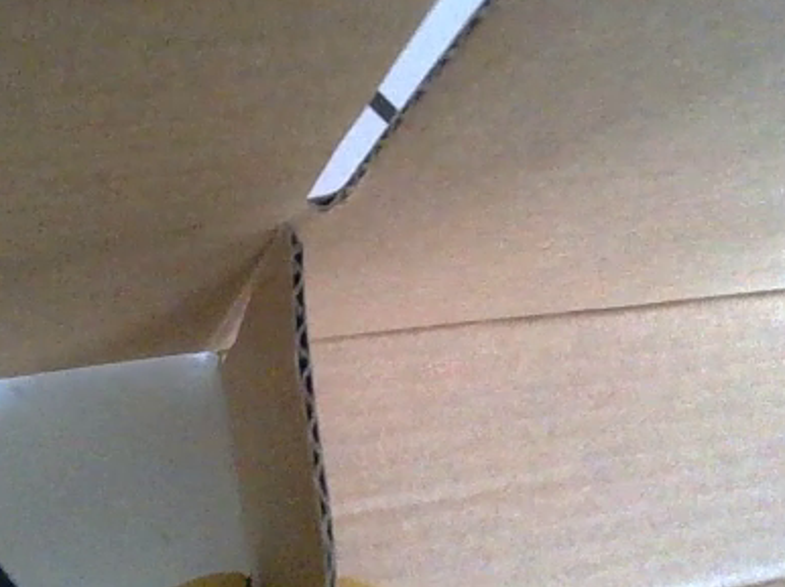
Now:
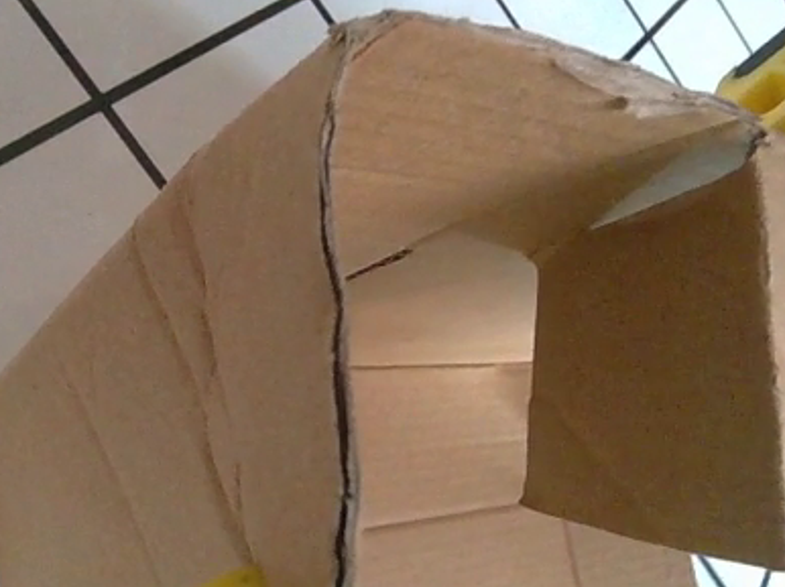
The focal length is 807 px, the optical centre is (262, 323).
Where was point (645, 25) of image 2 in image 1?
out of view
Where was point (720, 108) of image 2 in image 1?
moved
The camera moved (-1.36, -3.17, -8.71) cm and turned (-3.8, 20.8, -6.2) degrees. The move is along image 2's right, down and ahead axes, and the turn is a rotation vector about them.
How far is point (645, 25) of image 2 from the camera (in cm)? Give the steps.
In image 1: out of view, so can't triangulate
Depth by eye ≈ 40.9 cm
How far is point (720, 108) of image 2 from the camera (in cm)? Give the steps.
In image 1: it moved, so can't triangulate
Depth by eye ≈ 8.1 cm
